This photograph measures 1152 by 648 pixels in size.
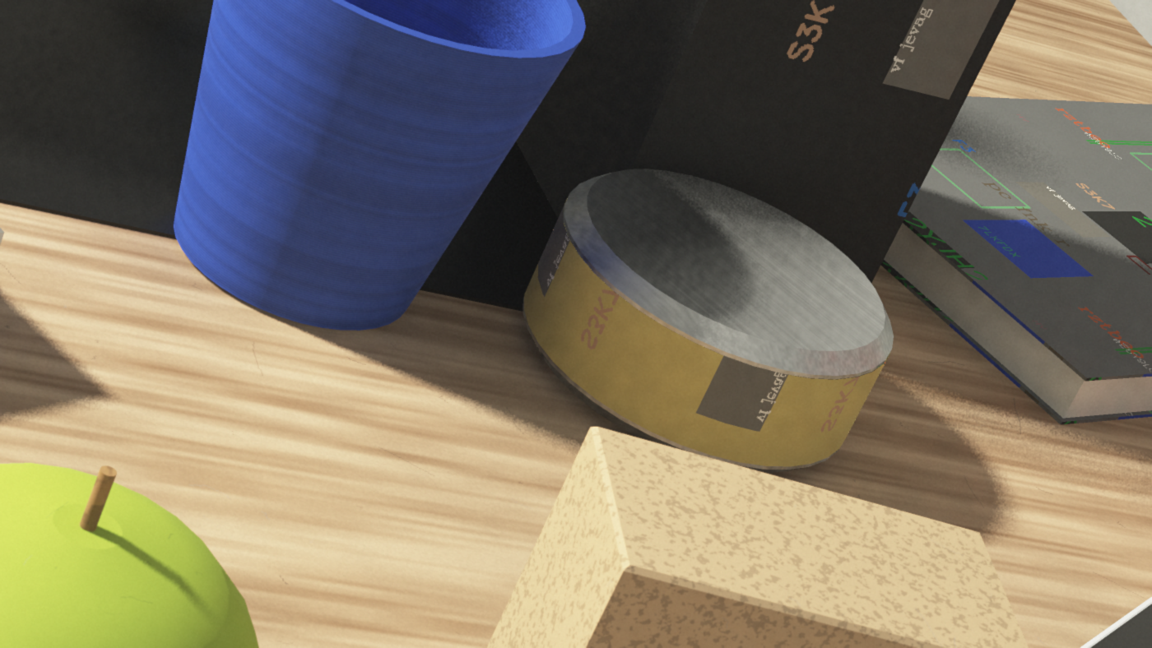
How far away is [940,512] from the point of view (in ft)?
2.140

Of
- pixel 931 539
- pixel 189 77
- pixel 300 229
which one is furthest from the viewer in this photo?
pixel 189 77

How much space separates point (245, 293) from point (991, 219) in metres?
0.267

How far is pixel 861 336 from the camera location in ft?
2.070

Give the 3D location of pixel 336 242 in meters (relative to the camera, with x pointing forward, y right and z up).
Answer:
(0.594, -0.052, 0.018)

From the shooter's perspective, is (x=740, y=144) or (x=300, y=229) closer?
(x=300, y=229)

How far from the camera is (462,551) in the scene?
0.556m

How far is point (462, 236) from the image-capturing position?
0.676 metres

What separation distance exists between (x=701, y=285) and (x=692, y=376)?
0.92 inches

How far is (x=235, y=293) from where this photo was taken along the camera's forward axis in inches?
23.86

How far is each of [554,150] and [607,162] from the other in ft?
0.107

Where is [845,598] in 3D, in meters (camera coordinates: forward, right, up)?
(0.407, 0.040, -0.041)

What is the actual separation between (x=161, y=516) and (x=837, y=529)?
104 millimetres

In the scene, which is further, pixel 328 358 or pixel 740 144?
pixel 740 144

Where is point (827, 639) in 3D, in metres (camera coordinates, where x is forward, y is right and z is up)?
(0.401, 0.037, -0.047)

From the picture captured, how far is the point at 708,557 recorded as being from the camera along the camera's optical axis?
1.317ft

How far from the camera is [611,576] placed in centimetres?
39.4

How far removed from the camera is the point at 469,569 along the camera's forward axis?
0.551m

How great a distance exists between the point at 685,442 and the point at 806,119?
10.6 cm

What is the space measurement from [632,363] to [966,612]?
20.5cm

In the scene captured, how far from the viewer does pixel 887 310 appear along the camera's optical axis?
0.741m

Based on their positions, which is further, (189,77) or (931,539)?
(189,77)

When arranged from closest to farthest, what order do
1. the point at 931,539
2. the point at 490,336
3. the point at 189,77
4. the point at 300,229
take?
the point at 931,539 < the point at 300,229 < the point at 490,336 < the point at 189,77
